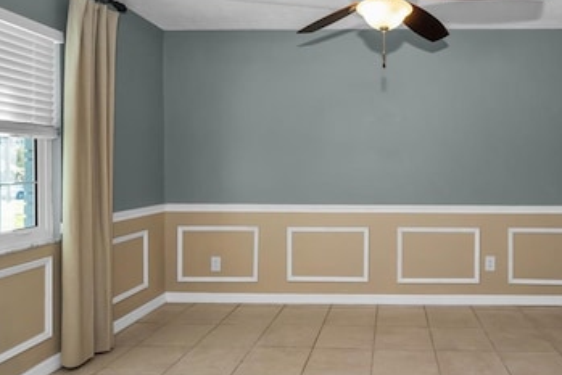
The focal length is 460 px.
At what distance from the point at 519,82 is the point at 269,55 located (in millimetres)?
2371

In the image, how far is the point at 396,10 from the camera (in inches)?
80.3

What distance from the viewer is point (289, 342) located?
3.48 meters

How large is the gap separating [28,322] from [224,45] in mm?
2778

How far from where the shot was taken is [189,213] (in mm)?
4644

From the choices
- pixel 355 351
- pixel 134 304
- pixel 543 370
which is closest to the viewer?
pixel 543 370

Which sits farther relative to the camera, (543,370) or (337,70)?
(337,70)

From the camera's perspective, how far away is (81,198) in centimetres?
326

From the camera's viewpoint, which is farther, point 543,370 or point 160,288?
point 160,288

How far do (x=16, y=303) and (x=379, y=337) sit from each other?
7.69ft

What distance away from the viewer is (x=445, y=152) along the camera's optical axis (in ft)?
13.4

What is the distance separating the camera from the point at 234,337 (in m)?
3.66

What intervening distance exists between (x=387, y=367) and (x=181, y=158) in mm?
2805

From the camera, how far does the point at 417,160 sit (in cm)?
416

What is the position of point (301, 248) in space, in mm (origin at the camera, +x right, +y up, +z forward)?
(232, -587, 4404)

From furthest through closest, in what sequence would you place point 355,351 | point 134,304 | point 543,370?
1. point 134,304
2. point 355,351
3. point 543,370

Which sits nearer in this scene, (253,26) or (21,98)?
(21,98)

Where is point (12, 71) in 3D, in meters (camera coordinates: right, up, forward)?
(-1.48, 0.66, 2.98)

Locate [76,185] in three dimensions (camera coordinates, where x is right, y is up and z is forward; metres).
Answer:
(-1.25, 0.01, 3.23)

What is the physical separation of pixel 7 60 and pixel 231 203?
2.12m

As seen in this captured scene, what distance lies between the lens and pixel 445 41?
13.3ft

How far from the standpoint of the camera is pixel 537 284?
3895 millimetres

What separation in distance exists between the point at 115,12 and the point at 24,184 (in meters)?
1.38
